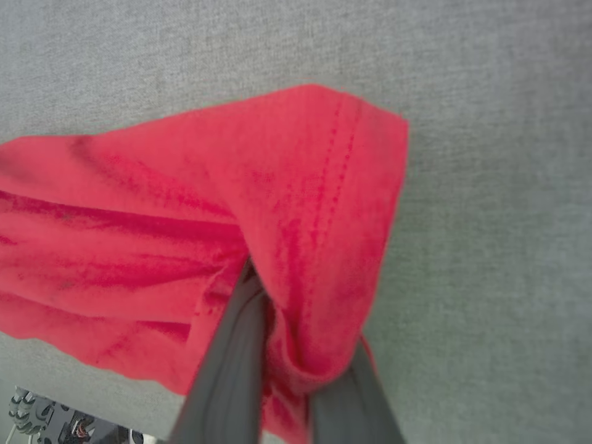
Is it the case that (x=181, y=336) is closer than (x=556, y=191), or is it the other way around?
(x=556, y=191)

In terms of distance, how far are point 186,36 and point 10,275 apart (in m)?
0.168

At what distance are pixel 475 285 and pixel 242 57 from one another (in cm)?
12.6

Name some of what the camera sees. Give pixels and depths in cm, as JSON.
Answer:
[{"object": "red jersey", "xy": [134, 216], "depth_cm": 13.8}]

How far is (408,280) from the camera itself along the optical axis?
0.374 ft

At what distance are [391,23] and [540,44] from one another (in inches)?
1.91

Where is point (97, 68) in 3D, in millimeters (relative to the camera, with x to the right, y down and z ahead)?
(-102, -79, 147)

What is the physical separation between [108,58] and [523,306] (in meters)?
0.208

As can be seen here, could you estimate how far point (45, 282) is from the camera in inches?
6.13

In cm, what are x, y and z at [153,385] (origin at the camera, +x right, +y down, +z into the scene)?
(-7.7, 8.9, 15.9)

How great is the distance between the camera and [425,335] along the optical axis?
114mm

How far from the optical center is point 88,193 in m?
0.137

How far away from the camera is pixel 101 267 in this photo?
0.148 metres

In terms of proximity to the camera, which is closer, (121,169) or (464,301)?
(464,301)

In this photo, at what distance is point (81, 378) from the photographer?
0.179 m

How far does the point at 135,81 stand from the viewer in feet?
0.460

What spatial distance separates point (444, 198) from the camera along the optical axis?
0.109 meters
